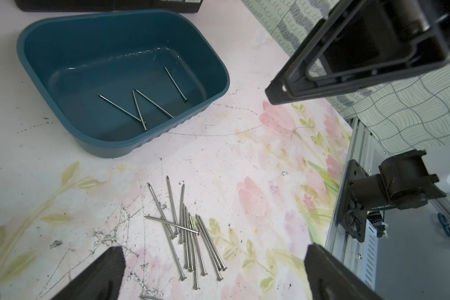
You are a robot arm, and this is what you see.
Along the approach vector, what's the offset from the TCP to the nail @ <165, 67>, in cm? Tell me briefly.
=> About 30.9 centimetres along the axis.
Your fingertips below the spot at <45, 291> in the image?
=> No.
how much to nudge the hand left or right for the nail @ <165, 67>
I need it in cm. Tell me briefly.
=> Just about 8.8 centimetres to the left.
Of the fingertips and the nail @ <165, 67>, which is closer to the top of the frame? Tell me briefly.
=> The nail @ <165, 67> is nearer the top of the frame than the fingertips.
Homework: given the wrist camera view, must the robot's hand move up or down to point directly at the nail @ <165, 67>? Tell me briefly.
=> In the picture, up.
